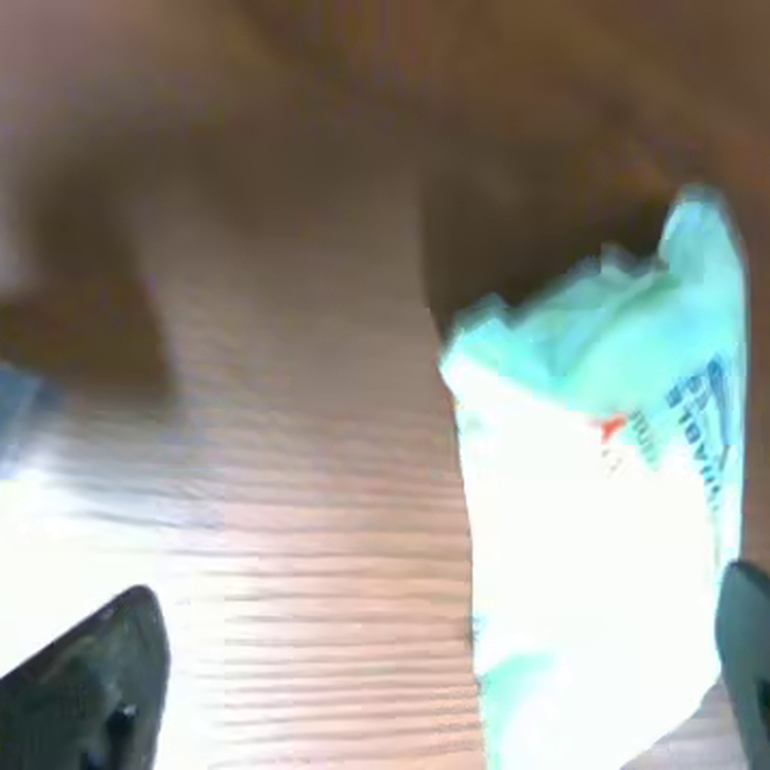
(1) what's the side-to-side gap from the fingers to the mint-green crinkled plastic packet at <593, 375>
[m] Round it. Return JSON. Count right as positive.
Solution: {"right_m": 0.03}
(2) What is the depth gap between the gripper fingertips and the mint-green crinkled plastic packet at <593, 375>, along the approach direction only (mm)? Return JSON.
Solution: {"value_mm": 42}
